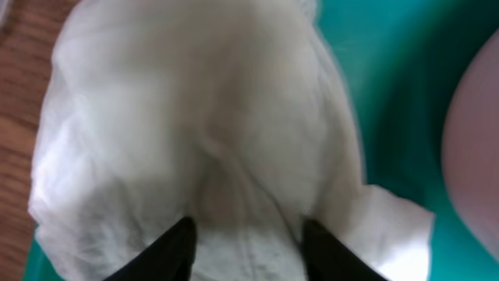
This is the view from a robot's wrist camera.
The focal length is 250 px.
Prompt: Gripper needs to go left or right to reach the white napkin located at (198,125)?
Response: left

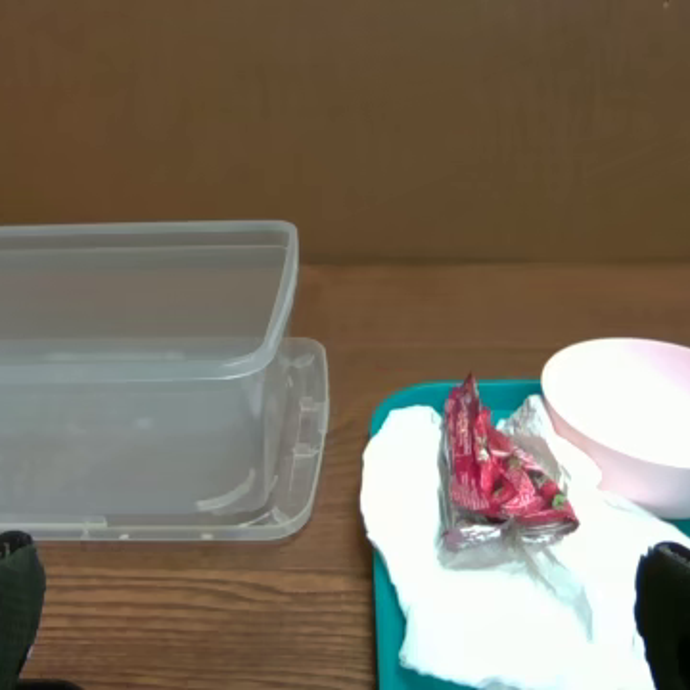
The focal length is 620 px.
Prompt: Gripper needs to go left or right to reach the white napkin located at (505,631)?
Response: right

